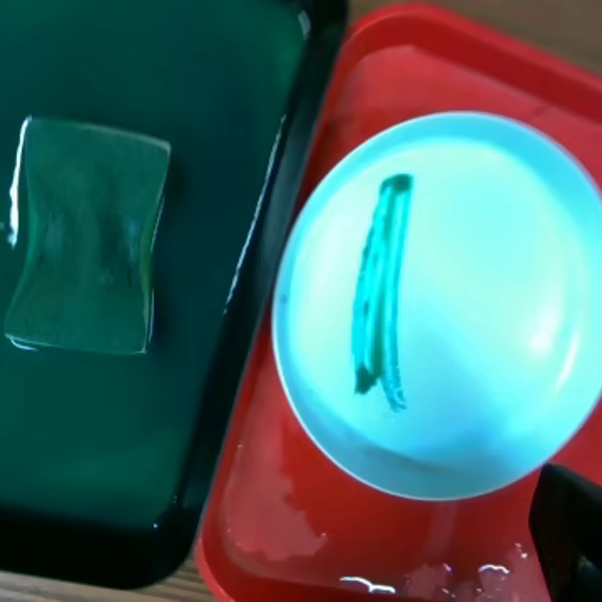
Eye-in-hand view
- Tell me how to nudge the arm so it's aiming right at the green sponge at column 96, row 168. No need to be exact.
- 6 centimeters left, 3 centimeters up
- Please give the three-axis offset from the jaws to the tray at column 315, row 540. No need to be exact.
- 3 centimeters right, 16 centimeters down, 12 centimeters forward
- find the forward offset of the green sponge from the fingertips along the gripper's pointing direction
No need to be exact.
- 14 centimeters
